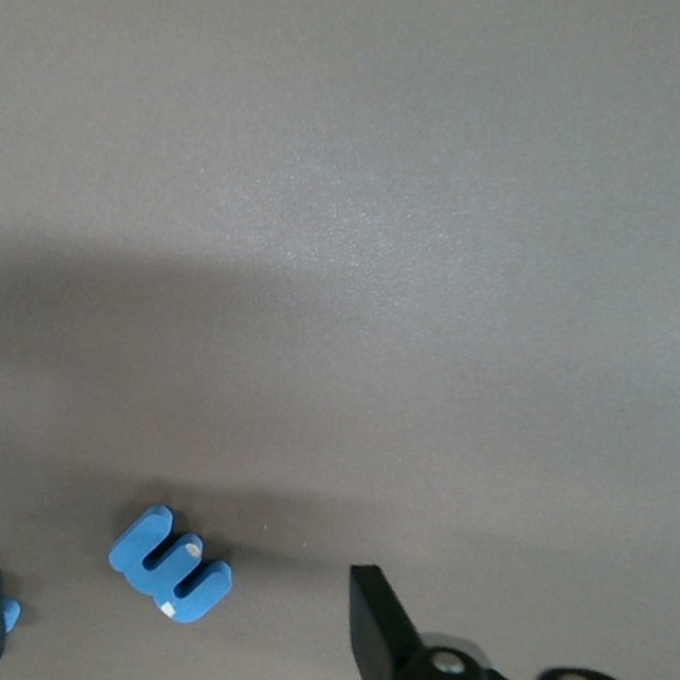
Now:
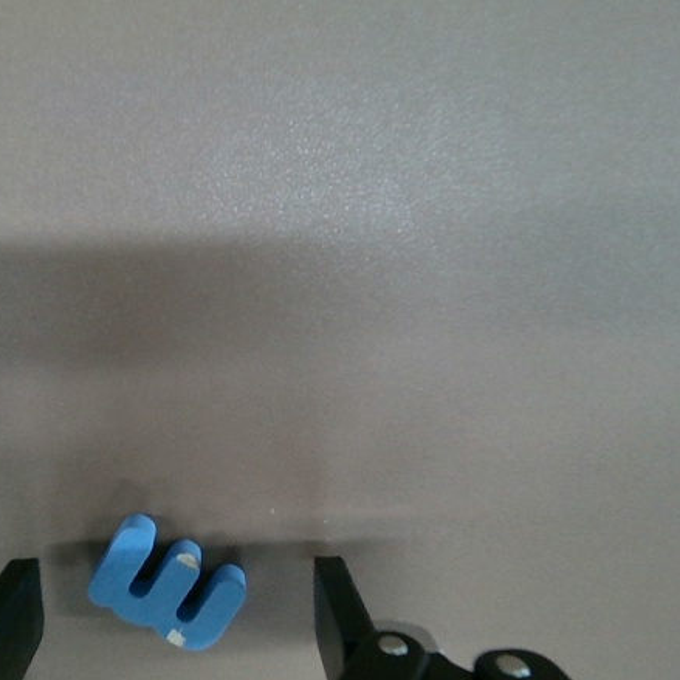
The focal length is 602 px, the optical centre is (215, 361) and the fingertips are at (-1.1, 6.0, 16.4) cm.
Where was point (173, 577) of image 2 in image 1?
[178, 561]
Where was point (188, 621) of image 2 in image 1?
[180, 598]
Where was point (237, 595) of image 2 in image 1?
[223, 586]
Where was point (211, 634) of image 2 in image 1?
[197, 612]
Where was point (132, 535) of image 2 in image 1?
[155, 520]
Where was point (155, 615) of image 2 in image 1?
[157, 587]
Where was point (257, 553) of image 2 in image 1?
[246, 558]
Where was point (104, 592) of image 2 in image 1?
[121, 560]
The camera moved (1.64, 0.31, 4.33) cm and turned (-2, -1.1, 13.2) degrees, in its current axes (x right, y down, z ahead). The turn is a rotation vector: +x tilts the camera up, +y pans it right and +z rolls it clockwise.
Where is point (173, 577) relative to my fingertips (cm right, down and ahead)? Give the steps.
In image 1: (178, 561)
Lens distortion: small
Without the rotation = (178, 561) rotated by (2, 1.1, -13.2) degrees = (234, 540)
Parallax in x = 234 - 173 = 61 px
Pixels from centre = 234 - 215 = 19 px
Depth = (focal length * move right - pixels from centre * move ahead) / parallax = (602 * 1.64 - 19 * 4.33) / 61 = (987.28 - 82.27) / 61 = 905.01 / 61 = 14.8 cm
Right of the camera = (x - centre x) * depth / focal length = (173 - 215) * 14.8 / 602 = -1.0 cm
Down from the camera = (y - centre y) * depth / focal length = (577 - 361) * 14.8 / 602 = 5.3 cm
From the fingertips = (right, down, depth) - fingertips = (-1.0, 5.3, 14.8) - (-1.1, 6.0, 16.4) = (0.1, -0.7, -1.6) cm
Would the fingertips close on that exact spot? yes
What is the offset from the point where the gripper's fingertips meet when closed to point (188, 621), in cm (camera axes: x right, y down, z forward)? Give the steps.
In image 1: (180, 598)
Lens distortion: small
Without the rotation = (180, 598) rotated by (2, 1.1, -13.2) degrees = (244, 575)
Parallax in x = 244 - 188 = 56 px
Pixels from centre = 244 - 215 = 29 px
Depth = (focal length * move right - pixels from centre * move ahead) / parallax = (602 * 1.64 - 29 * 4.33) / 56 = (987.28 - 125.57) / 56 = 861.71 / 56 = 15.4 cm
Right of the camera = (x - centre x) * depth / focal length = (188 - 215) * 15.4 / 602 = -0.7 cm
Down from the camera = (y - centre y) * depth / focal length = (621 - 361) * 15.4 / 602 = 6.7 cm
From the fingertips = (right, down, depth) - fingertips = (-0.7, 6.7, 15.4) - (-1.1, 6.0, 16.4) = (0.4, 0.7, -1.0) cm
Would the fingertips close on that exact spot? yes
